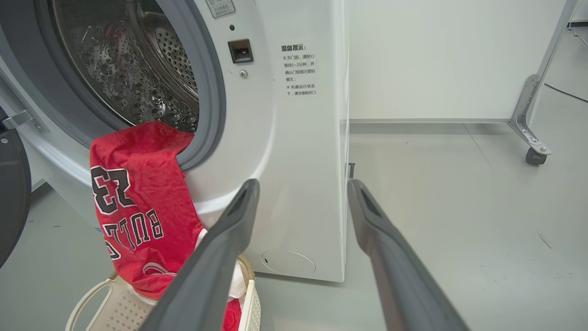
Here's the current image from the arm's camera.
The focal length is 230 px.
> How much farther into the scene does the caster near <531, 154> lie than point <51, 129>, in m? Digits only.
0.307
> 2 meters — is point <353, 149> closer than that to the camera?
yes
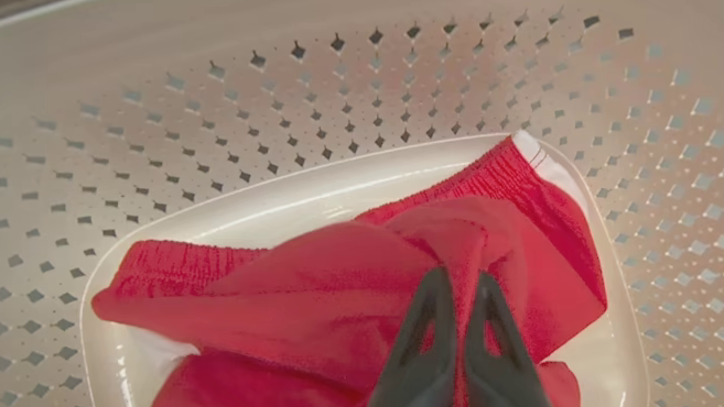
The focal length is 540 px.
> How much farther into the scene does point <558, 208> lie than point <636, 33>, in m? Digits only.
0.043
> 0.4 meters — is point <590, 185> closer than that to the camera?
yes
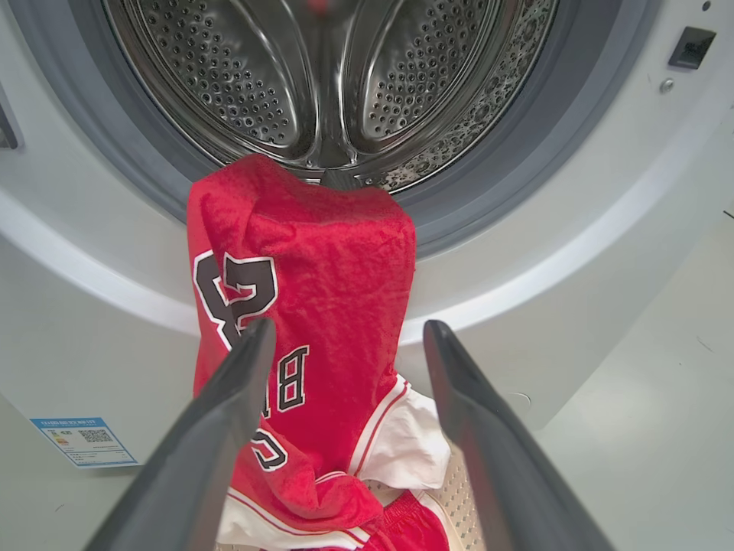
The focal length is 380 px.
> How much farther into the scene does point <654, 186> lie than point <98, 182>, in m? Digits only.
0.039
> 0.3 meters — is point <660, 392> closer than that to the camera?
no
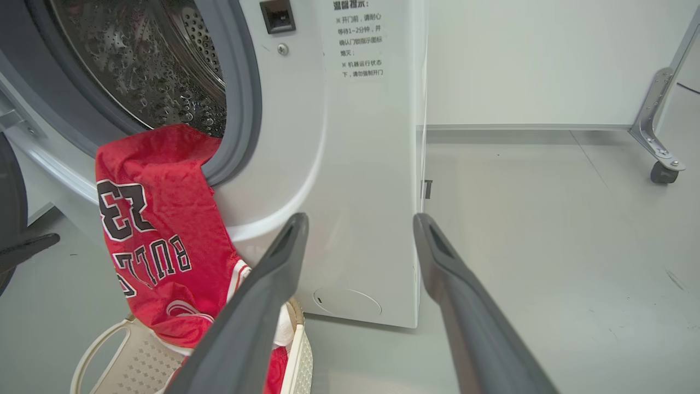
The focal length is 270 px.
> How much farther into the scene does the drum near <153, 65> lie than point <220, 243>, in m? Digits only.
0.147
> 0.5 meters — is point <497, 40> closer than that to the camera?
no
